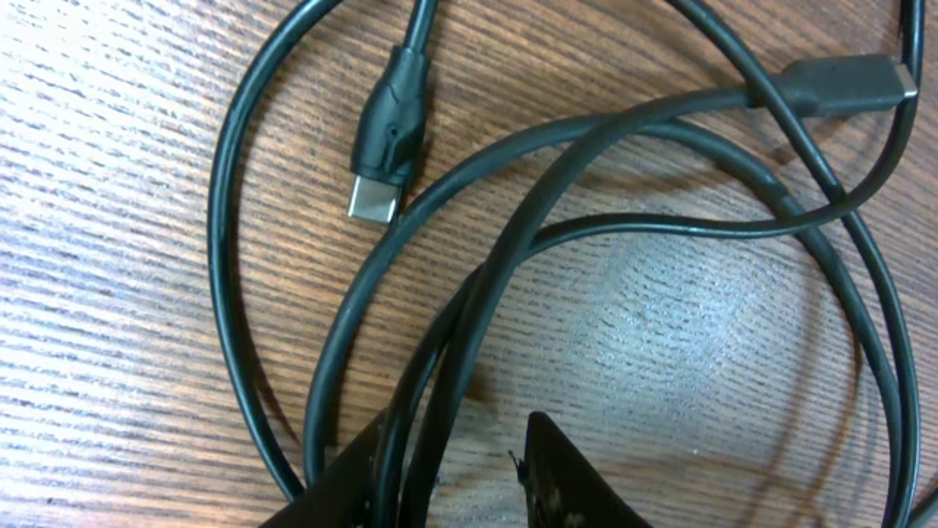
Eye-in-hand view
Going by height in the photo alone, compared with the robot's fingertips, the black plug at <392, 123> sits higher.
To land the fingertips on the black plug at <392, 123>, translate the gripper 1.2 centimetres left, 5.9 centimetres up and 0.9 centimetres forward.
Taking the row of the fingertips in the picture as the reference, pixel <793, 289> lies above it.
